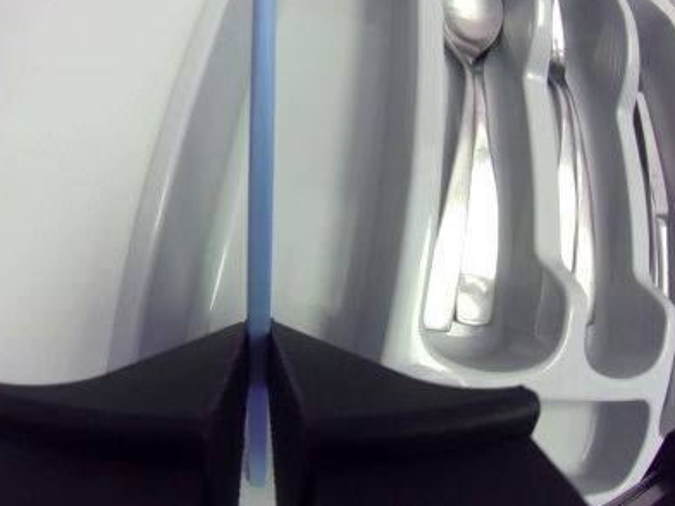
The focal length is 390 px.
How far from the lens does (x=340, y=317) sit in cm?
15.7

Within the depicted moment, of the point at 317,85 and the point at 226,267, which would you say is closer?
the point at 226,267

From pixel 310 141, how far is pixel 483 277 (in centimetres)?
9.8

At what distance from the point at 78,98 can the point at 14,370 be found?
0.504 feet

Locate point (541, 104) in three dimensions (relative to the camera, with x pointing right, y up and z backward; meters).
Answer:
(0.101, 0.068, -0.160)

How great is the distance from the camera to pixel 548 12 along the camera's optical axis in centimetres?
14.9

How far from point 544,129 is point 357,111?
0.091 metres

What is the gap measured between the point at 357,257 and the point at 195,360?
10.3 centimetres

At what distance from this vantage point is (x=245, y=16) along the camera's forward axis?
145 millimetres

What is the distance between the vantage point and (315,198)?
0.166 m

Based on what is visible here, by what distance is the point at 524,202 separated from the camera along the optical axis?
15.9 cm

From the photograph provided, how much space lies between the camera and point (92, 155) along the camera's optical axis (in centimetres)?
16.5

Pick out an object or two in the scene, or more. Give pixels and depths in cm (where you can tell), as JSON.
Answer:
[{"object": "held blue stick", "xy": [260, 143]}, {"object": "grey drawer organizer", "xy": [186, 197], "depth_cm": 12.6}]

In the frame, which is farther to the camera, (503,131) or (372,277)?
(503,131)

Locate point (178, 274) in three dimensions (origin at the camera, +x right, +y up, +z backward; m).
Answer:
(-0.056, -0.008, -0.130)

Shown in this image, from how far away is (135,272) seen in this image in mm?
110

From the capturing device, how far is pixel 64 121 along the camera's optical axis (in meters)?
0.167

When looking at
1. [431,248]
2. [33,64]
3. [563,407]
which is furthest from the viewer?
[33,64]
